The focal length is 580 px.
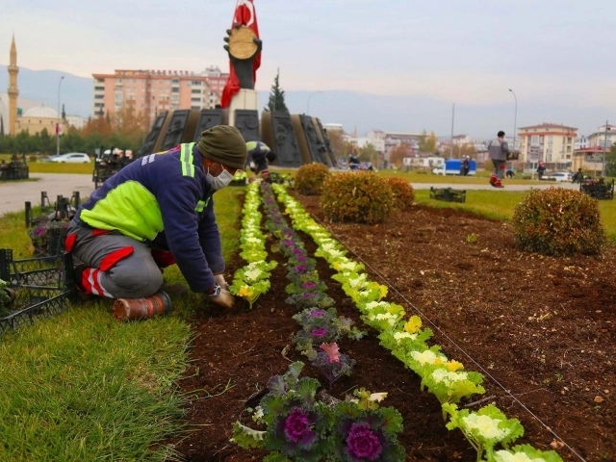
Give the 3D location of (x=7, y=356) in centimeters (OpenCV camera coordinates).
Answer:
(-155, 65, 297)

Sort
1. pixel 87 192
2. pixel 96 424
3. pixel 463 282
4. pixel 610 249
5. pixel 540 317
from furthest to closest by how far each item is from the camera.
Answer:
pixel 87 192 > pixel 610 249 > pixel 463 282 > pixel 540 317 > pixel 96 424

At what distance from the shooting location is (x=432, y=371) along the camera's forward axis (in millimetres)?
2430

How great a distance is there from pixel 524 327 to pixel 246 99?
27.5 meters

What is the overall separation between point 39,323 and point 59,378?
36.7 inches

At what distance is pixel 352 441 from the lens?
1.86 metres

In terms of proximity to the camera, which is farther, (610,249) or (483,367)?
(610,249)

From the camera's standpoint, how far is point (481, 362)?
9.97 ft

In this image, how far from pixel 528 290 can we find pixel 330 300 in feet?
5.84

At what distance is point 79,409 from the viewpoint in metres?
2.45

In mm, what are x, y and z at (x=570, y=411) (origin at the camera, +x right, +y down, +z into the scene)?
(1120, 771, 2469)

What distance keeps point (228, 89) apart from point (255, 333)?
27.3m

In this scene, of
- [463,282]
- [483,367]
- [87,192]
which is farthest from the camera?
[87,192]

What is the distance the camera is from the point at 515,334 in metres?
3.46

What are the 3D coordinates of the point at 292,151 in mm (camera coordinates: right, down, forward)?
(-775, -3864, 28043)

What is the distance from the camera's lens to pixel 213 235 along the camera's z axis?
4266 mm

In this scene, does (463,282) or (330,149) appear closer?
(463,282)

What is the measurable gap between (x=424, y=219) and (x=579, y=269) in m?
3.98

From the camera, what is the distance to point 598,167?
68.9 m

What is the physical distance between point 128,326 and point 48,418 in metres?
1.18

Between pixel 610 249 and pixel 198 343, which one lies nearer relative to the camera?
pixel 198 343

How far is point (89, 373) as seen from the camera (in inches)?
110

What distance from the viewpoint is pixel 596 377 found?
9.24ft
